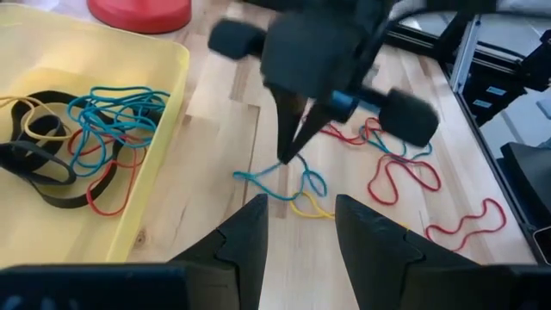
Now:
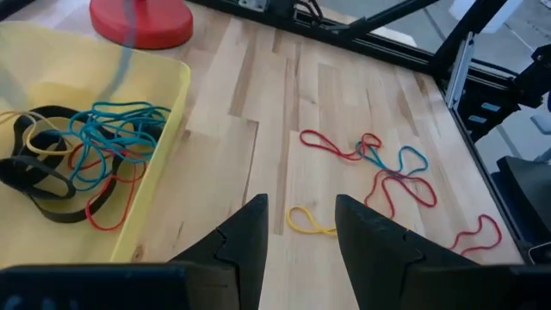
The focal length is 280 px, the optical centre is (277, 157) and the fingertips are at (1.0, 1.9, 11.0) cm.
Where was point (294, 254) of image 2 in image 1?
[298, 238]
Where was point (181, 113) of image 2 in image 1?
[181, 97]
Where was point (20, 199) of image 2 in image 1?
[20, 183]
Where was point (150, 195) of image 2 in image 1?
[151, 181]
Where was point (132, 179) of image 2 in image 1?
[132, 164]
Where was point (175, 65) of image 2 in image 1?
[173, 49]
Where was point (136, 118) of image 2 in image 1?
[135, 103]
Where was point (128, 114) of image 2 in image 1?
[127, 98]
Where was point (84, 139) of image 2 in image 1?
[83, 124]
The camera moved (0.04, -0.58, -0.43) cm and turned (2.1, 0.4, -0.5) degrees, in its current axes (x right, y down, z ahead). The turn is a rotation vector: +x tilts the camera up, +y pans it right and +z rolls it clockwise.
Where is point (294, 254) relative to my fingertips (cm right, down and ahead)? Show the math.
Match in image 1: (298, 238)
Lens distortion: small
Corrected for the turn = (298, 238) rotated by (-2.1, -0.4, 0.5) degrees = (296, 249)
Disparity in y = 249 - 254 = -5 px, too small to triangulate
Estimated depth ~ 27.7 cm
Right of the camera = (x - centre x) * depth / focal length = (294 - 277) * 27.7 / 280 = 1.7 cm
Down from the camera = (y - centre y) * depth / focal length = (254 - 157) * 27.7 / 280 = 9.6 cm
Offset = (right, down, depth) - fingertips = (1.7, 9.6, 27.7) - (1.0, 1.9, 11.0) = (0.7, 7.7, 16.7) cm
If I closed now, would that point be between the fingertips? no
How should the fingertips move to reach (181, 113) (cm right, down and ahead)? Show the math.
Match in image 1: (181, 97)
Lens distortion: small
Corrected for the turn = (181, 97) rotated by (-2.1, -0.4, 0.5) degrees = (180, 107)
Disparity in y = 107 - 113 = -6 px, too small to triangulate
Estimated depth ~ 33.1 cm
Right of the camera ~ -11.5 cm
Down from the camera ~ -5.3 cm
Offset = (right, down, depth) - fingertips = (-11.5, -5.3, 33.1) - (1.0, 1.9, 11.0) = (-12.5, -7.2, 22.1) cm
If I closed now, would that point be between the fingertips? no
